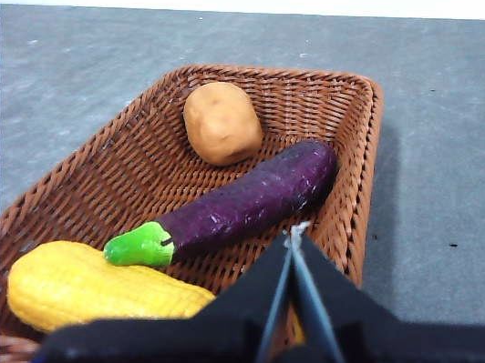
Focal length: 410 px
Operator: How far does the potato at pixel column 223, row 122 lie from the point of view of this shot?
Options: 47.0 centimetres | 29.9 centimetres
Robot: 29.9 centimetres
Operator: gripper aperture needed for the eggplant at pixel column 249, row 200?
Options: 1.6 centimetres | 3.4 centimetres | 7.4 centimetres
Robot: 3.4 centimetres
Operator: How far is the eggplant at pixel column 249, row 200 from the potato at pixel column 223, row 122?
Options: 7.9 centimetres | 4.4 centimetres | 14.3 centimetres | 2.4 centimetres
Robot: 7.9 centimetres
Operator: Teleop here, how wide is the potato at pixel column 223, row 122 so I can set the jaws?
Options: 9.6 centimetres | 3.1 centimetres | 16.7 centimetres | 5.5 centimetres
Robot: 5.5 centimetres
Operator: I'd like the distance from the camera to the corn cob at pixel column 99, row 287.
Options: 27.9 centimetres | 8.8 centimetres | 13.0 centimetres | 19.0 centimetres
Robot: 19.0 centimetres
